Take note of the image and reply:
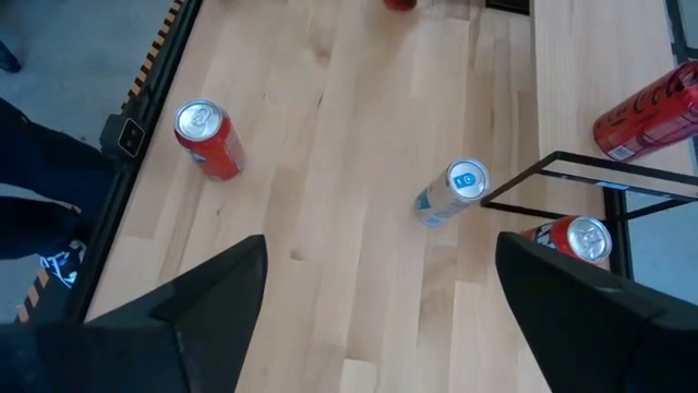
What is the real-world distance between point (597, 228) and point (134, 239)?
1.921 feet

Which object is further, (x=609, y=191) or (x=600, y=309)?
(x=609, y=191)

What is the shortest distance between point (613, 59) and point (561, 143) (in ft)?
0.53

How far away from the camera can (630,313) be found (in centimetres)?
6.2

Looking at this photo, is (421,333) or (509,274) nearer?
(509,274)

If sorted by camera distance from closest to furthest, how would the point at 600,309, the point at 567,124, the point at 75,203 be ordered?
the point at 600,309
the point at 567,124
the point at 75,203

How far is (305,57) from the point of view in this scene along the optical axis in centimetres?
59.1

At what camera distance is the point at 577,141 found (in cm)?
41.9

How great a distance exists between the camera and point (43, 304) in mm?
1120

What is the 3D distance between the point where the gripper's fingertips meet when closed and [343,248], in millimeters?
395

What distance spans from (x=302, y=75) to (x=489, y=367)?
20.15 inches

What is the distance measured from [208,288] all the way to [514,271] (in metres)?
0.08

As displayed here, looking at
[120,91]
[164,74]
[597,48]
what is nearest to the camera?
[597,48]

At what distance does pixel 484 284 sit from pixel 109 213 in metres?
0.53

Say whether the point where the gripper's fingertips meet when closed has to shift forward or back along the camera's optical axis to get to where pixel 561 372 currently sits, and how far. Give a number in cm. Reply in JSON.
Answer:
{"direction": "back", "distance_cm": 2.9}

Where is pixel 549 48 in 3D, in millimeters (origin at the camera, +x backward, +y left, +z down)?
(-458, -262, -192)

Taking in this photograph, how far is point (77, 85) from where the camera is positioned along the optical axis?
141.4cm

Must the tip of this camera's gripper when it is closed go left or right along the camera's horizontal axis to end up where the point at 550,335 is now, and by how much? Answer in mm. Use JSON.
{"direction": "right", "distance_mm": 37}

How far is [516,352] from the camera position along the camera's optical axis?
48.2cm

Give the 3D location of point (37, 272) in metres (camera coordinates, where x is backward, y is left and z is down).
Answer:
(-1.208, 1.068, 0.261)

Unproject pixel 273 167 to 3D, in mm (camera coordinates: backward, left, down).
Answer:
(-525, 111, -43)

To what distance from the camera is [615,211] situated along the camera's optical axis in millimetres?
547

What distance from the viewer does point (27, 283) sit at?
47.10 inches

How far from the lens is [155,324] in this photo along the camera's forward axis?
57 mm

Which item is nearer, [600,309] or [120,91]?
[600,309]

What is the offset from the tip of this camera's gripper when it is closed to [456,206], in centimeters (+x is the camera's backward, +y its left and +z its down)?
(-31.8, -12.0, -0.6)

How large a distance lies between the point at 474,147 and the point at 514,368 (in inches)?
12.83
